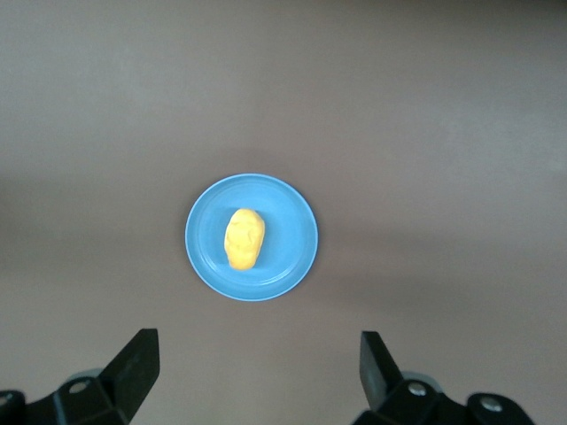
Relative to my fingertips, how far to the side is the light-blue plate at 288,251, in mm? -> For the light-blue plate at 288,251: 18 mm right.
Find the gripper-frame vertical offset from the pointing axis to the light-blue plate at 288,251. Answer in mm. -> Go 42 mm down.
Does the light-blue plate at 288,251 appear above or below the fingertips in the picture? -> The light-blue plate at 288,251 appears above the fingertips in the picture.
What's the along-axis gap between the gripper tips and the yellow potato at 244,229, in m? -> Estimated 0.313 m.
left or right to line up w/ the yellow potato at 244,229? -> left
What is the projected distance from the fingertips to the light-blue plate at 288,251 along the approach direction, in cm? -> 36.7 cm in the pointing direction.
